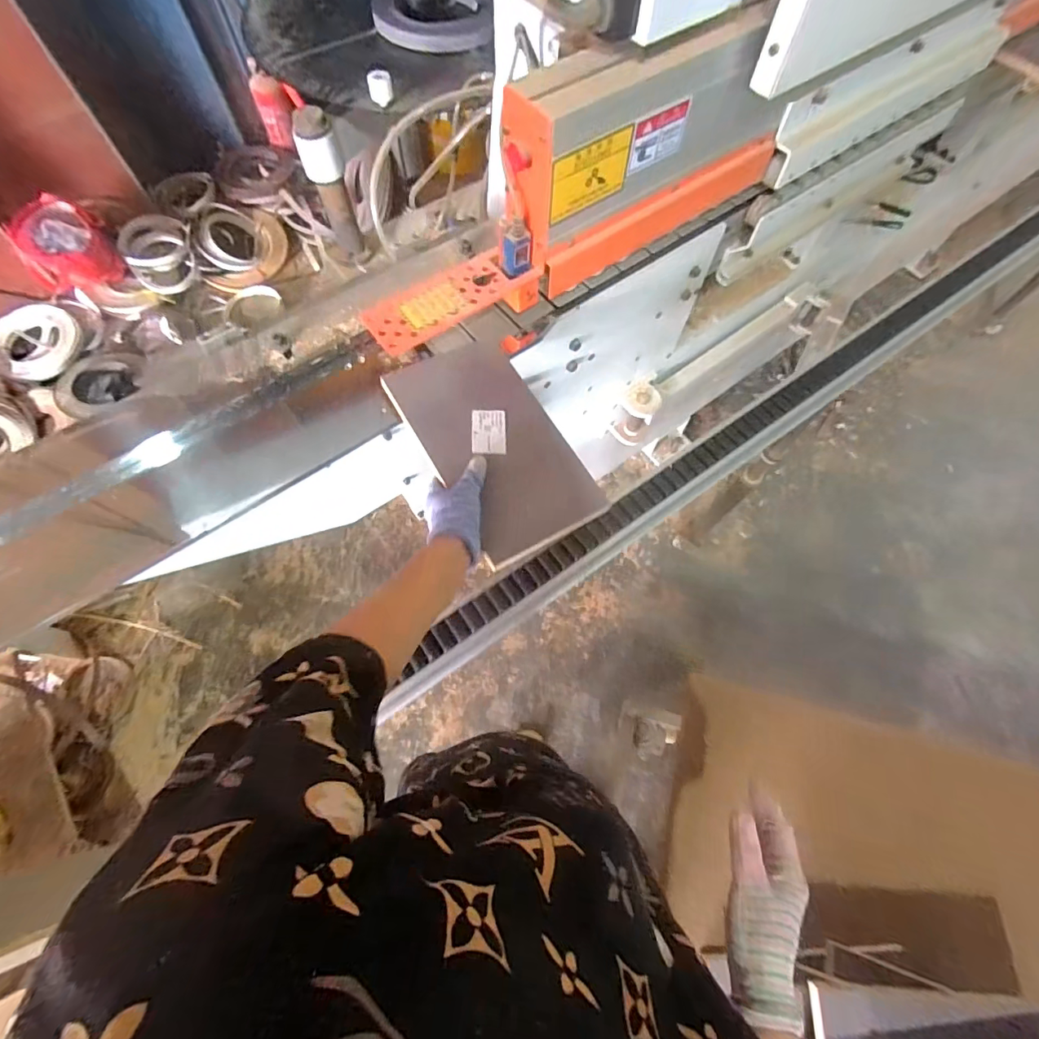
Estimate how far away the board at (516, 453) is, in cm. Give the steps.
Opposite edges: (439, 355), (553, 542)
Physical size ≈ 25.9 cm
Apparent size = sqrt((553 - 439)^2 + (542 - 355)^2) = 219 px
Focal length ≈ 490 px
Depth = focal length * physical size / apparent size = 490 * 25.9 / 219 = 57.9 cm
